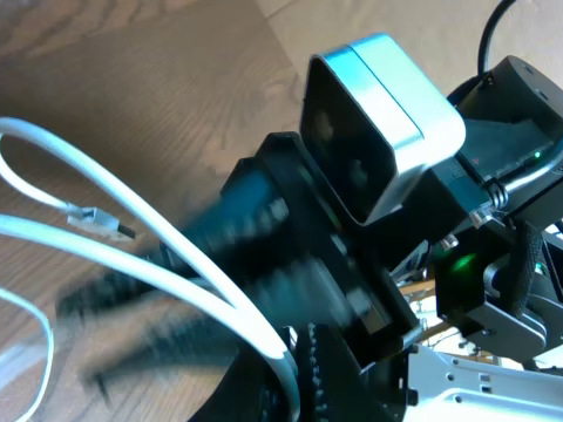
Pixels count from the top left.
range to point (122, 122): 0.392 metres
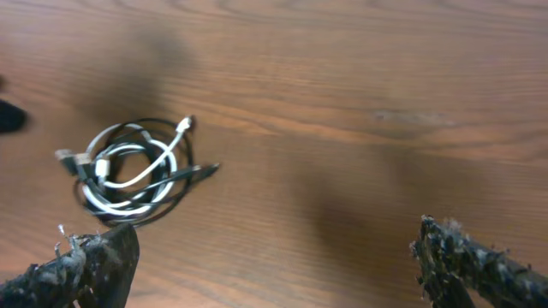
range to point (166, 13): 0.459 metres
